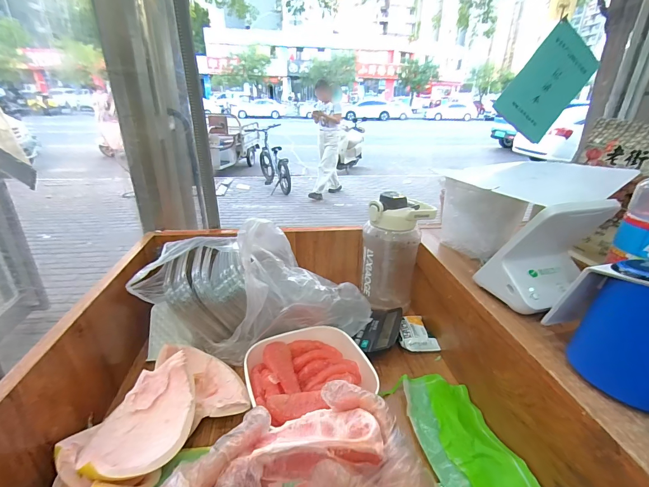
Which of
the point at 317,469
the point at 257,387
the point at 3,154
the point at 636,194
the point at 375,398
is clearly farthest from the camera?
the point at 3,154

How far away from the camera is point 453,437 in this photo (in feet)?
1.30

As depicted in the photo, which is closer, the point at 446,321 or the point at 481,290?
the point at 481,290

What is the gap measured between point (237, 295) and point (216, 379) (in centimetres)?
12.5

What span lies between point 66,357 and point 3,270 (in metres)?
2.25

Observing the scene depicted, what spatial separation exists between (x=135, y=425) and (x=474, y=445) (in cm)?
40.0

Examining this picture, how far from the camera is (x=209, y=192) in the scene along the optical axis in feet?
2.01

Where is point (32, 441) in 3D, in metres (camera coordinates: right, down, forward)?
(-0.281, 0.190, 0.309)

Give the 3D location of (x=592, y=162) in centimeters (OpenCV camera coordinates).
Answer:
(45.6, -13.8, 54.6)

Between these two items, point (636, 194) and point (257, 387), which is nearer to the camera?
point (636, 194)

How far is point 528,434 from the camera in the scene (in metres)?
0.35

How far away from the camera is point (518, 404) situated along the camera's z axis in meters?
0.37

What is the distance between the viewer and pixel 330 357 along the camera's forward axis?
0.49m

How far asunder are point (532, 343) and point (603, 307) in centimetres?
8.2

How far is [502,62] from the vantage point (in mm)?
726

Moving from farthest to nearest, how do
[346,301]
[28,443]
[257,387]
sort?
[346,301], [257,387], [28,443]

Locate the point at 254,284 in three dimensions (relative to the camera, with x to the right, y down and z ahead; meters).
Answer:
(-0.098, 0.056, 0.447)

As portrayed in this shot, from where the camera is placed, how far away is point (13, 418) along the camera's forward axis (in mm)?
285

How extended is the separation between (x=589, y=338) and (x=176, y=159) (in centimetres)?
77.9

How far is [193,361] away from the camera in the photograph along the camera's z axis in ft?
1.54

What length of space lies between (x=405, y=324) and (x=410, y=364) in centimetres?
7.0

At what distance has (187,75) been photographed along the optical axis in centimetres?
53.3

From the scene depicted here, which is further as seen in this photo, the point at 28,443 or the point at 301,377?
the point at 301,377
